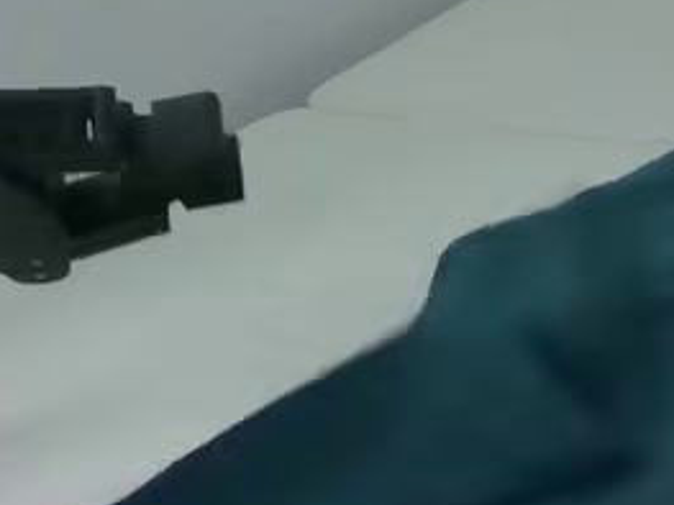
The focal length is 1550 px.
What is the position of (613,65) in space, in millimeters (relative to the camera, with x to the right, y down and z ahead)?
(136, -92, 770)

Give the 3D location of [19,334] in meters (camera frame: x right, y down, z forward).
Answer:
(-0.154, 0.040, 0.749)

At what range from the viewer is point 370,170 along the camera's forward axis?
764 millimetres

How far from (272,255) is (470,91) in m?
0.168

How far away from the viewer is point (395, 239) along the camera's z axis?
0.672 m

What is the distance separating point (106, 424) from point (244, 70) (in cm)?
38.8

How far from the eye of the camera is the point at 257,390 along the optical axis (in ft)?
1.938

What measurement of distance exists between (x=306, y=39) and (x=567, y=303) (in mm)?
462

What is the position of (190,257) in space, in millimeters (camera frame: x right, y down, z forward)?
(-71, 3, 752)

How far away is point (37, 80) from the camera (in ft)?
2.922

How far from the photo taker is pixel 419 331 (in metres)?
0.562

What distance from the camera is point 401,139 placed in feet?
2.589

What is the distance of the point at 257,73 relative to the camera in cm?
95.9

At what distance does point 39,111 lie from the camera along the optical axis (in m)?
0.456

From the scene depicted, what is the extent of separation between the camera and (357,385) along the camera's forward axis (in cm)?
53.7
